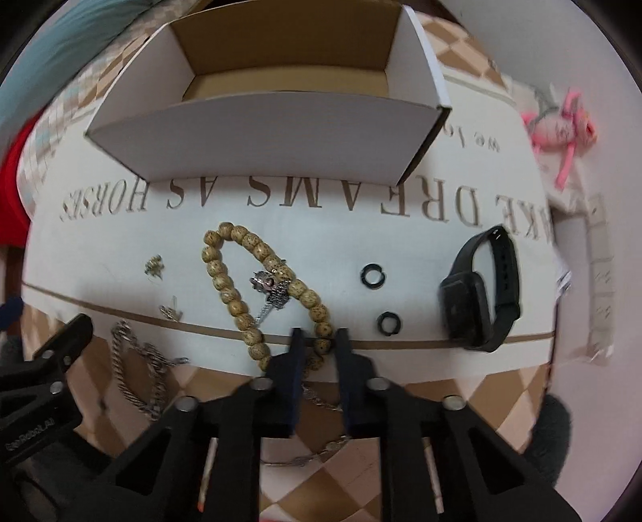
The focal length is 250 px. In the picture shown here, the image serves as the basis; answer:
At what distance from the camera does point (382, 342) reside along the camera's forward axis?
0.421ft

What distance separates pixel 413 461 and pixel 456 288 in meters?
0.09

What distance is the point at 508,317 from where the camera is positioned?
0.372ft

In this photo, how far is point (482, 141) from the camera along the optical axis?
5.65 inches

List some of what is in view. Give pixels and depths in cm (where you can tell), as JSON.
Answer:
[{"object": "tan wooden bead bracelet", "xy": [240, 276]}, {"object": "silver charm", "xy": [273, 290], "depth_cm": 13.1}, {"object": "thin gold chain", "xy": [332, 445]}, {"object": "open white cardboard box", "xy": [277, 108], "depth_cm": 7.9}, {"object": "pink toy", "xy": [562, 124]}, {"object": "black smartwatch", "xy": [477, 297], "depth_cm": 10.0}]

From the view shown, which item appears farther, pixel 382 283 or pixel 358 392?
pixel 382 283

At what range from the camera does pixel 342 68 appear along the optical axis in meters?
0.15

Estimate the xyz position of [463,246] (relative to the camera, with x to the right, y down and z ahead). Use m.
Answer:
(0.088, -0.016, 0.131)

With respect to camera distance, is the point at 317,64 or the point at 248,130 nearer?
the point at 248,130

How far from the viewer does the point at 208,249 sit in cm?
13.2

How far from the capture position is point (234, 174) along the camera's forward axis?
5.44 inches

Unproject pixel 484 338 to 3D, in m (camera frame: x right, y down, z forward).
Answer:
(0.080, 0.032, 0.097)

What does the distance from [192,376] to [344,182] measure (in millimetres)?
148

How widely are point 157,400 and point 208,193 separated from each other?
14.1cm

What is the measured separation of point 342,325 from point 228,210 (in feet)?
0.31

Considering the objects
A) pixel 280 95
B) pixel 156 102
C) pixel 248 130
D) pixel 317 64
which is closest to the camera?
pixel 280 95

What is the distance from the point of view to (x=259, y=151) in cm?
11.3

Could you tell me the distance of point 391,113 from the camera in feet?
0.25
